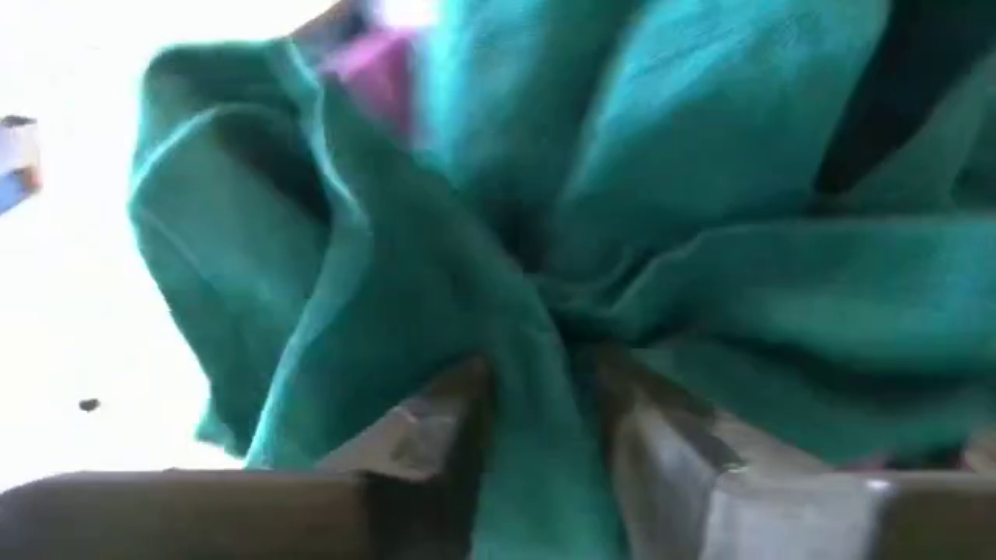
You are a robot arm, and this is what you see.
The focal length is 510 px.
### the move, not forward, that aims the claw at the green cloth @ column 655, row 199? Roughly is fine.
Move the gripper 2 centimeters to the right and 4 centimeters up.

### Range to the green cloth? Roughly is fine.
It's 10 centimeters away.

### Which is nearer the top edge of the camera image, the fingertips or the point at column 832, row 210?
The point at column 832, row 210 is closer to the top edge than the fingertips.

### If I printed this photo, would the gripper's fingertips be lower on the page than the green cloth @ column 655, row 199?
Yes.

